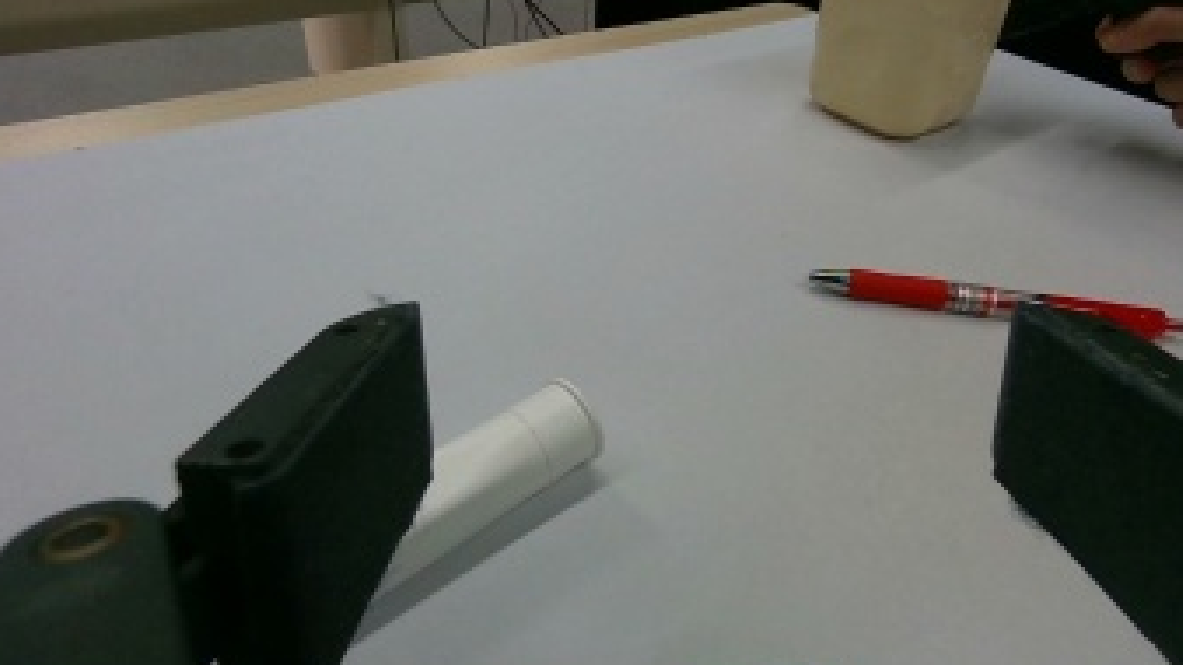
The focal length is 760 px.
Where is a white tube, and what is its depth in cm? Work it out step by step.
Location: (537, 439)
Opposite edges: (449, 445), (495, 516)
Size in pixels = sqrt((495 - 449)**2 + (516 - 445)**2) = 85 px
Real size ~ 2.2 cm
Depth = focal length * real size / size in pixels = 760 * 2.2 / 85 = 19.7 cm
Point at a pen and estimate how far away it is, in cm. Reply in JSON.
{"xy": [918, 292], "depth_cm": 30.4}
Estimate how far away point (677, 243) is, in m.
0.34
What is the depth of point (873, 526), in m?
0.22
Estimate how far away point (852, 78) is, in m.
0.44
